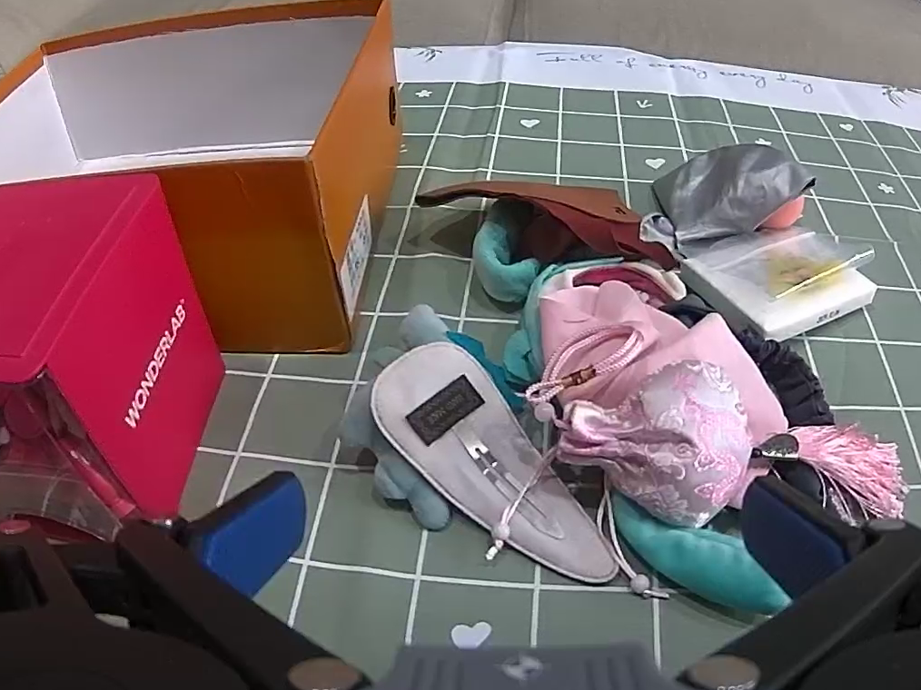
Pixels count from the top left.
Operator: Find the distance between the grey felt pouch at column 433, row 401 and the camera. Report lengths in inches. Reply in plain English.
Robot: The grey felt pouch at column 433, row 401 lies at roughly 10.6 inches from the camera.
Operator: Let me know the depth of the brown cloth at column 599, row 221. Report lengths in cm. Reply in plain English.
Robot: In camera coordinates, the brown cloth at column 599, row 221 has a depth of 35.0 centimeters.
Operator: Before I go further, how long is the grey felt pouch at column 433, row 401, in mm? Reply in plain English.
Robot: A ruler laid along the grey felt pouch at column 433, row 401 would read about 116 millimeters.
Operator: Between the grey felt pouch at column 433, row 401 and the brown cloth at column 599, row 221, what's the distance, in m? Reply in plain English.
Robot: The segment joining the grey felt pouch at column 433, row 401 and the brown cloth at column 599, row 221 has a length of 0.139 meters.
